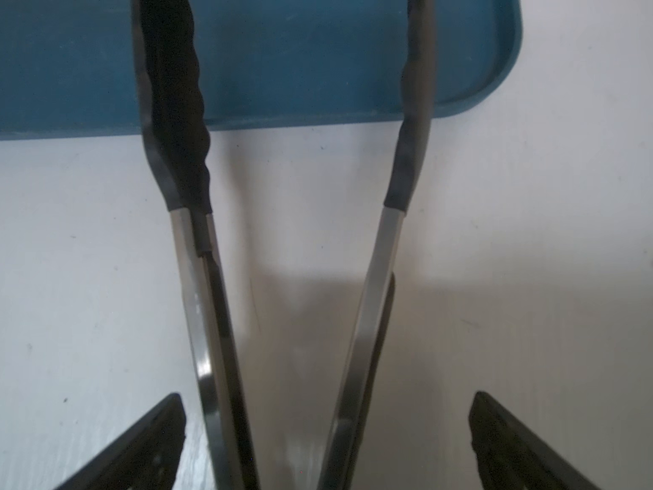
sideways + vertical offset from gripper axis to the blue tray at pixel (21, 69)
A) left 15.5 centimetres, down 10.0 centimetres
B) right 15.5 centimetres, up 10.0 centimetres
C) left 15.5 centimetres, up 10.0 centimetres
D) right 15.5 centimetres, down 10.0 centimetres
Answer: C) left 15.5 centimetres, up 10.0 centimetres
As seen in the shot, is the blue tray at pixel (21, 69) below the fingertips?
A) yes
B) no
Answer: B) no
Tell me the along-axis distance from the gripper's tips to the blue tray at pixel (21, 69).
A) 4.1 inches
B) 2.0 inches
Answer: A) 4.1 inches
